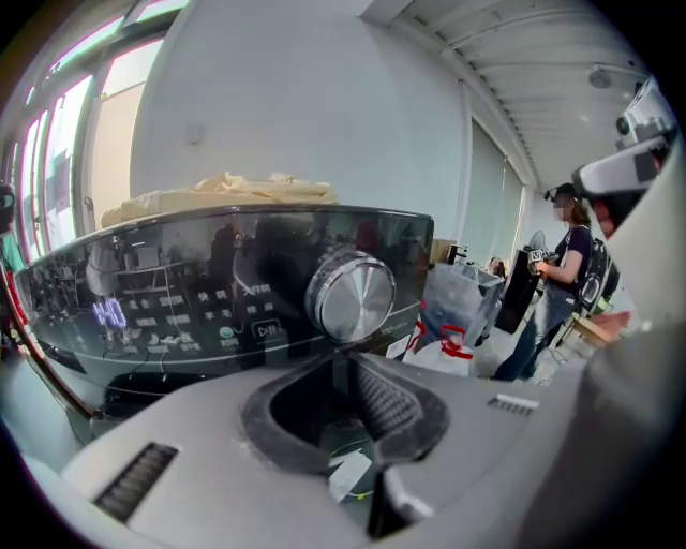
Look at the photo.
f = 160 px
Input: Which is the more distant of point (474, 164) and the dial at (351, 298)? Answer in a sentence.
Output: Comparing how far point (474, 164) and the dial at (351, 298) are from the camera, the farther is point (474, 164).
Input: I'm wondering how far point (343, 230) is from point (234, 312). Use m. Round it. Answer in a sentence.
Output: Point (234, 312) and point (343, 230) are 0.09 m apart.
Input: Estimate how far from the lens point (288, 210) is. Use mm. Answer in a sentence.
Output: Point (288, 210) sits 97 mm from the camera.
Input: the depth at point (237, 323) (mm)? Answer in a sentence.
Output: The distance from the camera to point (237, 323) is 99 mm.
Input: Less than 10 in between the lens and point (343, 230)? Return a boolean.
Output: true
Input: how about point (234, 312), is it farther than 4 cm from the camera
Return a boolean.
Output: true
